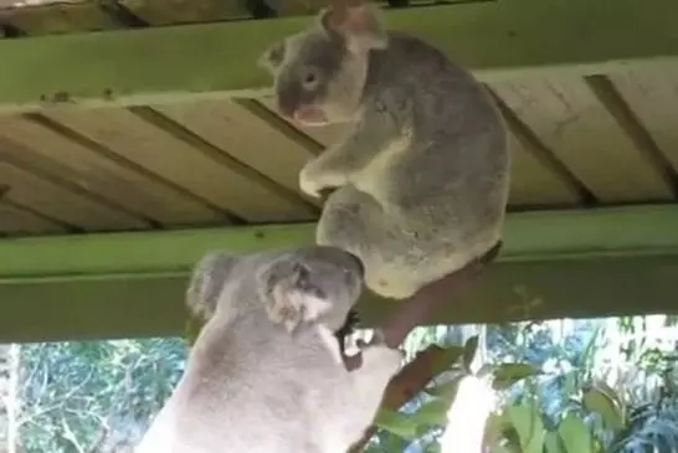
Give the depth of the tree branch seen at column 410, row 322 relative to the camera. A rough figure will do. approximately 375 cm
